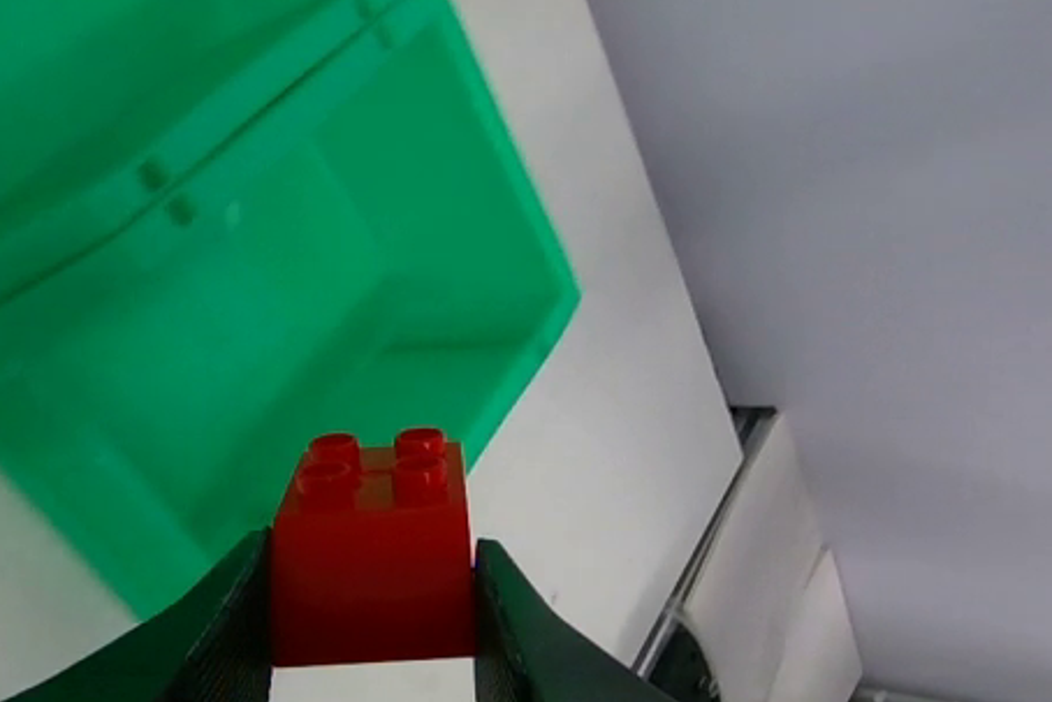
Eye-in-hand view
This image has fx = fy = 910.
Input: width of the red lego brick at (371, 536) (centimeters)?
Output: 3.0 cm
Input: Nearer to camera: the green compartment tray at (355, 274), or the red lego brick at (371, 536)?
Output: the red lego brick
